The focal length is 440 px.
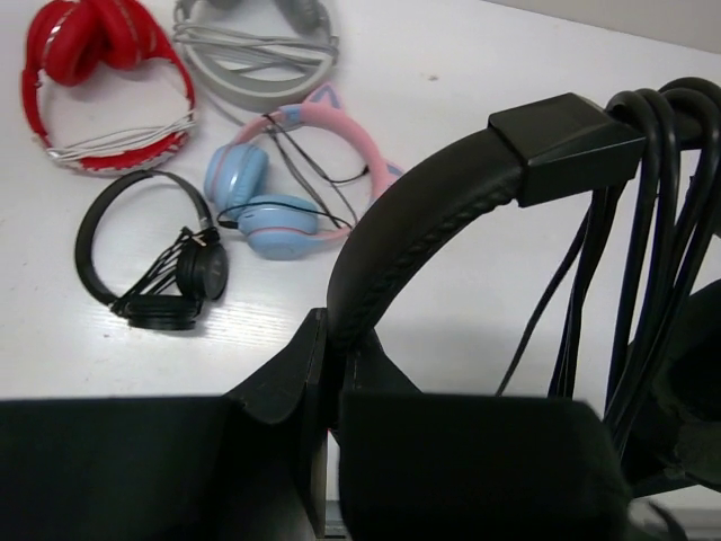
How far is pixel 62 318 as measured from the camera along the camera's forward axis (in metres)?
0.475

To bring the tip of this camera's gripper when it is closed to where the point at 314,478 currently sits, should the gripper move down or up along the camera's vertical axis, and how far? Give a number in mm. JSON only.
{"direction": "down", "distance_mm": 23}

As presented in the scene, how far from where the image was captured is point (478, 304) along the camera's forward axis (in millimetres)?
567

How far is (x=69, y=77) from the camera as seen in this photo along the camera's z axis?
478 mm

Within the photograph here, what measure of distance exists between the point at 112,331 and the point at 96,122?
0.248 meters

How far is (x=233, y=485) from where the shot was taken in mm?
45

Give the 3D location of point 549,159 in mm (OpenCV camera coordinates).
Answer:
(36, -22, 84)

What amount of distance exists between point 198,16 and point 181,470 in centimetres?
65.3

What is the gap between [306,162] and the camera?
0.556 m

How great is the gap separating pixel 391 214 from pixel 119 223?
1.627 ft

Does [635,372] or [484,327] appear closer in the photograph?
[635,372]

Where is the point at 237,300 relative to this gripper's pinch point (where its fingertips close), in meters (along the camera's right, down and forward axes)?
(-0.137, 0.013, 0.364)

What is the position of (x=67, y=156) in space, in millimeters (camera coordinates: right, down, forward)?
(-319, -129, 476)

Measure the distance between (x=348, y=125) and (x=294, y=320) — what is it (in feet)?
0.810

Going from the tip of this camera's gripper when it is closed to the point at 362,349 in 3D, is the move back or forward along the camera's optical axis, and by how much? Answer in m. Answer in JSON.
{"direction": "back", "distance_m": 0.041}

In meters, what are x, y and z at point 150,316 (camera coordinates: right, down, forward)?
(-0.206, 0.041, 0.432)

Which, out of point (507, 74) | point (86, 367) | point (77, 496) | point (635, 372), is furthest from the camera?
point (507, 74)

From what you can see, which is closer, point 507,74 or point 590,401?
point 590,401

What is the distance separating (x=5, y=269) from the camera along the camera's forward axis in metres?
0.472

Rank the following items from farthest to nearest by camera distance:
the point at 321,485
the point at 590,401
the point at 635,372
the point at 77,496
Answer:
the point at 590,401, the point at 635,372, the point at 321,485, the point at 77,496

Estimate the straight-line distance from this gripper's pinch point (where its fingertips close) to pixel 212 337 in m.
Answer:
0.391

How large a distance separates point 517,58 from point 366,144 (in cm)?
29.1

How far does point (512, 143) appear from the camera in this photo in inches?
3.45

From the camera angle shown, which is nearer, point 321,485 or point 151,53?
point 321,485

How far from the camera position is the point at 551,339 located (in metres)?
0.577

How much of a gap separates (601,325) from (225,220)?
19.80 inches

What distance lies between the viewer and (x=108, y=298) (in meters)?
0.468
